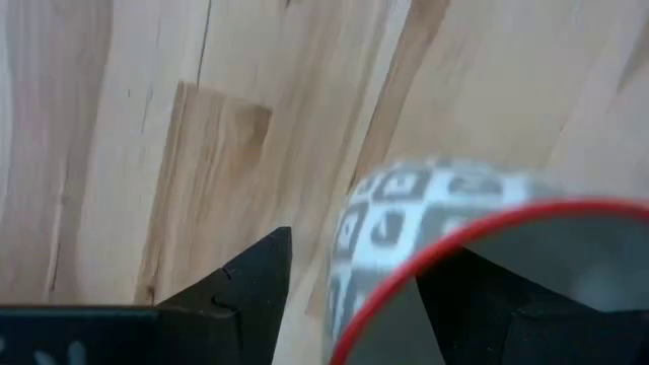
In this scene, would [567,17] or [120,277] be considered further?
[120,277]

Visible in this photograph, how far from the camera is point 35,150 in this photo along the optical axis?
0.492 ft

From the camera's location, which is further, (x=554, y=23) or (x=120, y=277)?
(x=120, y=277)

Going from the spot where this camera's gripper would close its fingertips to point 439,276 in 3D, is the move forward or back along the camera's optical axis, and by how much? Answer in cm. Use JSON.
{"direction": "back", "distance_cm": 2.4}

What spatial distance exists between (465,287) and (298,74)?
110 millimetres

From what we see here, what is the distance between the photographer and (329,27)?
0.460 ft

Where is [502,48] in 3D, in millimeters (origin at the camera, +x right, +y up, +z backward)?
(77, 61, -144)

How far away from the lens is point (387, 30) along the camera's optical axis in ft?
0.463

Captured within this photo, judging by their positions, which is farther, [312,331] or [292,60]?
[312,331]

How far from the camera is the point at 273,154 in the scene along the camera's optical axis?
0.501ft

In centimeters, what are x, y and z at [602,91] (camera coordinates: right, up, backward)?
(12.7, 4.3, -14.9)

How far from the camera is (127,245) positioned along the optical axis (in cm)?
16.2

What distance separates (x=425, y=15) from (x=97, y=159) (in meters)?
0.161

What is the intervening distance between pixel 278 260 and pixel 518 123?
132mm

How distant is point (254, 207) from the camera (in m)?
0.158

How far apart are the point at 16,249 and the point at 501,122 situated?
0.796 feet

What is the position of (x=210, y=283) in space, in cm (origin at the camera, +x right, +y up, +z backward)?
(-2.4, -2.0, -6.7)

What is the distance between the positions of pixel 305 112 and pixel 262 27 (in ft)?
0.130

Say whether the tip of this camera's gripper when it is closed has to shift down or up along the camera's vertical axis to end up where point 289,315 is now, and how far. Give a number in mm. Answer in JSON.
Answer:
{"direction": "down", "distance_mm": 50}

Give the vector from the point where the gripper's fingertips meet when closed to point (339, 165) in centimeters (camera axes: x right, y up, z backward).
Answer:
(-0.4, 2.8, -4.5)

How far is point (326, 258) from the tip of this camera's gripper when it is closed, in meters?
0.059

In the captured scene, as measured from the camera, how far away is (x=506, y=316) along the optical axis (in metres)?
0.061

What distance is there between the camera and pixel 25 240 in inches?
6.30

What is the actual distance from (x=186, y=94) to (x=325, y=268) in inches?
4.13

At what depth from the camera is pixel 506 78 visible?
0.482 feet
